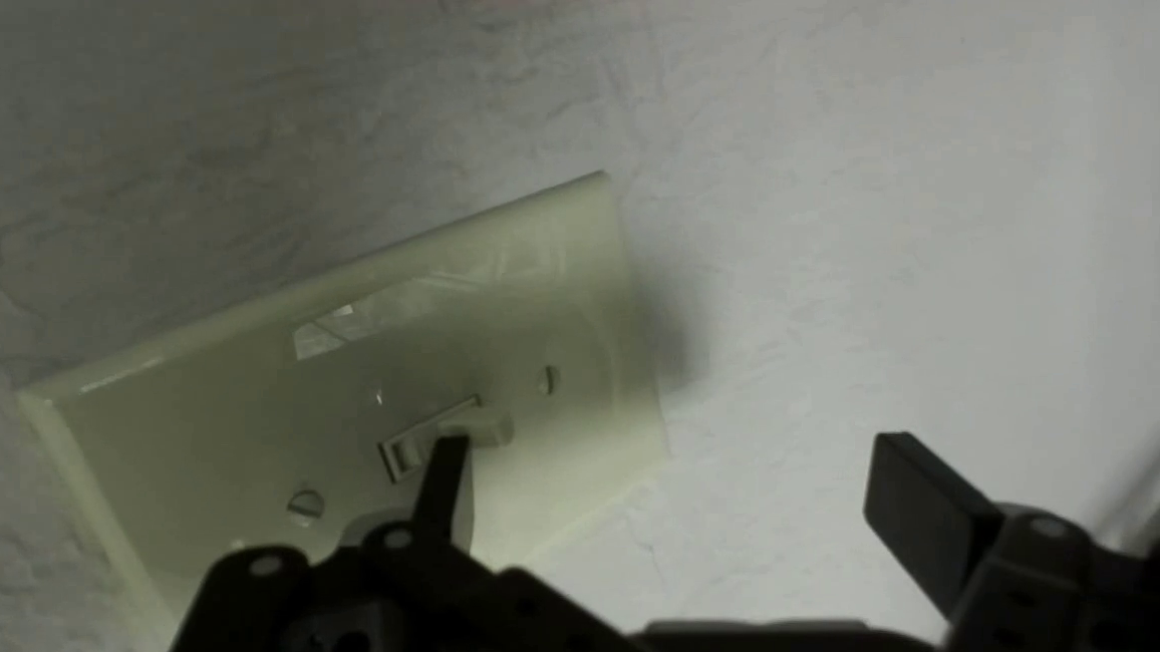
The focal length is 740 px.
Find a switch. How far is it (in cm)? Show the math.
Position in the image: (413, 401)
Edges: (101, 545), (644, 338)
Size in the image = sqrt((644 - 101)**2 + (545 - 338)**2) = 581 px
Real size ~ 12.5 cm
Distance = focal length * real size / size in the image = 740 * 12.5 / 581 = 15.9 cm
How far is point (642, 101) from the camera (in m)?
0.18
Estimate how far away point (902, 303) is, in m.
0.26
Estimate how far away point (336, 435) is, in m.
0.15
